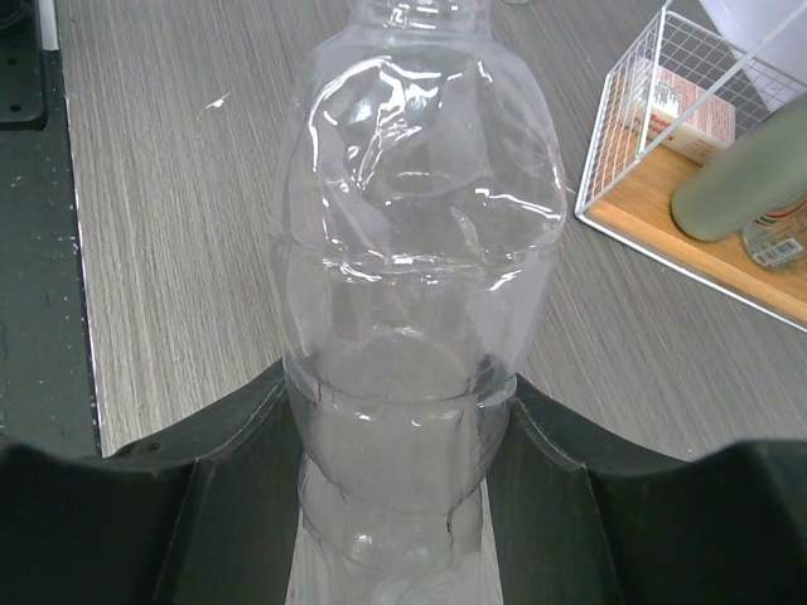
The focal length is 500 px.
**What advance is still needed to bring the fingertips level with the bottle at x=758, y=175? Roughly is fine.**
9 inches

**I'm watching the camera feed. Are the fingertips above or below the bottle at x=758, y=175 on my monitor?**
below

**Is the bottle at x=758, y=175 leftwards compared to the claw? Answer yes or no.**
no

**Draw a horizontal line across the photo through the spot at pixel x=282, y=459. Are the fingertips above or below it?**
above

